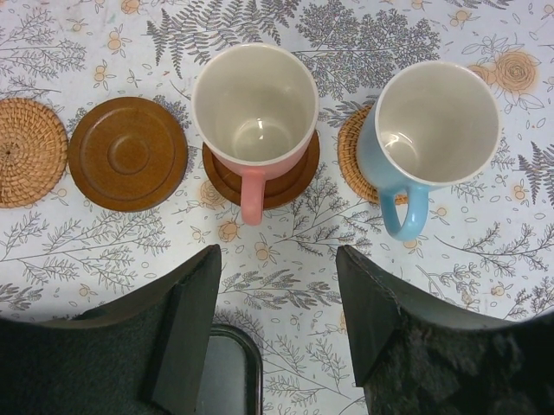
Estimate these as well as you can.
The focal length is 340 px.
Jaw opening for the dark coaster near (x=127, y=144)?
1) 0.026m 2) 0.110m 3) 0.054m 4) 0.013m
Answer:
2) 0.110m
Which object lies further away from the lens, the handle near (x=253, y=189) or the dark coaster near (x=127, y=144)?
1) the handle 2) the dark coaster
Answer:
2) the dark coaster
